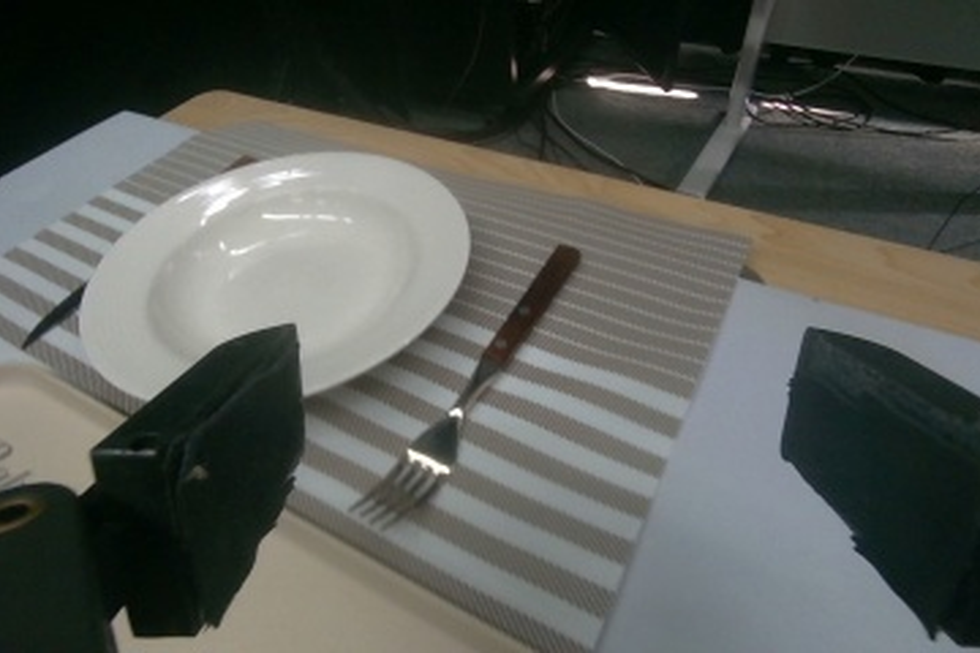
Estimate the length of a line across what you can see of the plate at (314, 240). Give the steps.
Actual size: about 20.9 cm
Edge pixels: (92, 280), (465, 268)
Apparent size = sqrt((465 - 92)^2 + (280 - 268)^2) = 373 px
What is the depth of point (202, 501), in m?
0.065
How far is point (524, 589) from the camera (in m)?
0.231
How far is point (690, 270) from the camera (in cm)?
35.1
